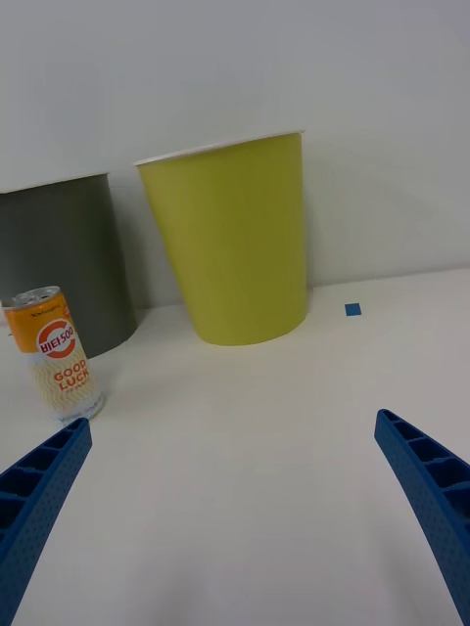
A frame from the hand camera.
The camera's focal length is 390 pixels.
Find the real distance, not the image one, between the point at [446, 376] and the point at [123, 108].
A: 24.4 cm
B: 53.2 cm

B

how much further back is the point at [65, 158] compared to the point at [263, 175]
A: 9.3 cm
B: 36.0 cm
C: 18.3 cm
D: 4.8 cm

C

Which object, the point at [446, 376] or the point at [365, 549], has more distance to the camera?
A: the point at [365, 549]
B: the point at [446, 376]

B

Give me the depth of the point at [123, 108].
A: 22.1 cm
B: 54.2 cm
C: 14.2 cm
D: 34.7 cm

B

Need depth of the point at [162, 99] from the camera.
A: 16.0 cm
B: 8.8 cm
C: 29.2 cm
D: 53.2 cm

D

How far away from the viewer does the point at [33, 67] sit?
A: 124.8 cm
B: 34.9 cm
C: 53.4 cm
D: 81.6 cm

C

How far off is the point at [162, 99] from the point at [263, 175]?
A: 12.2 cm
B: 24.3 cm
C: 48.3 cm

B

